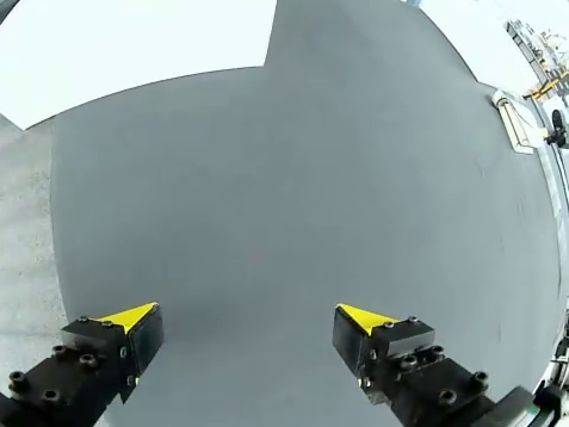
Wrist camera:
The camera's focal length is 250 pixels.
> What's the camera's distance to pixel (382, 264) in centimetres? Tell me briefly.
Estimated at 27.5 centimetres.
> Tell me which of pixel (220, 86) and pixel (450, 123) is more distant from the lens. Answer in a sentence.
Pixel (450, 123) is further.
> What depth would a depth sensor at the camera report for pixel (291, 196) in centimetres? Answer in a sentence.
Its depth is about 26.8 centimetres.
